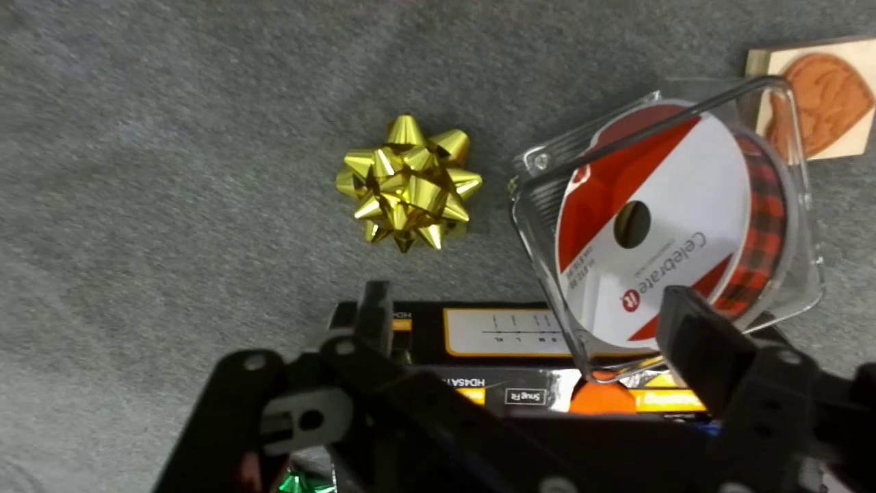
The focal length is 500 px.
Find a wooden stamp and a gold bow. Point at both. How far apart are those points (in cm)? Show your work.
Wooden stamp: at (829, 67), depth ≈ 22.1 cm
Gold bow: at (408, 182), depth ≈ 24.0 cm
Difference across the image ≈ 19.2 cm
Depth difference = 24.0 − 22.1 = 1.9 cm
Straight-line distance = √(difference across the image² + depth difference²) = √(19.2² + 1.9²) = 19.3 cm
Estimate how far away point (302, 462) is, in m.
0.346
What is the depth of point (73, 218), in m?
0.273
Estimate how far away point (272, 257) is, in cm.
28.4
